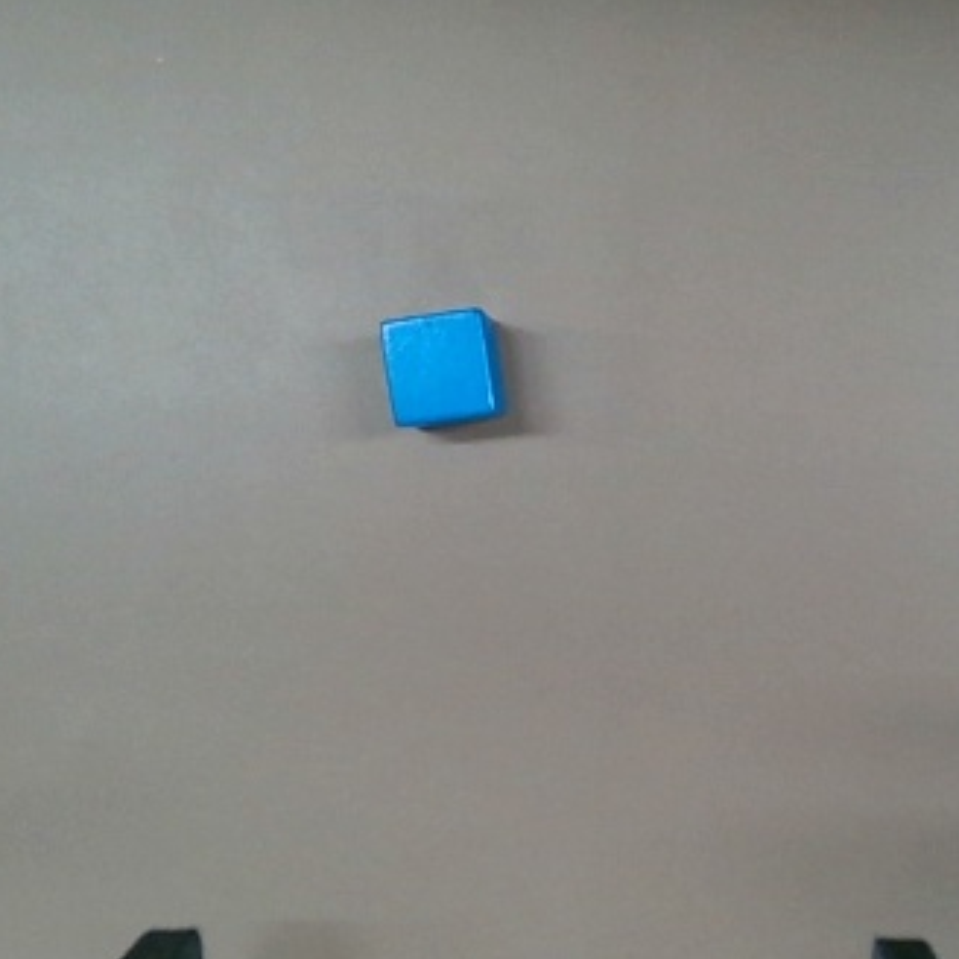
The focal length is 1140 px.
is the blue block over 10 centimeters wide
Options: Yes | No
No
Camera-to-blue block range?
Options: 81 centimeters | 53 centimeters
53 centimeters
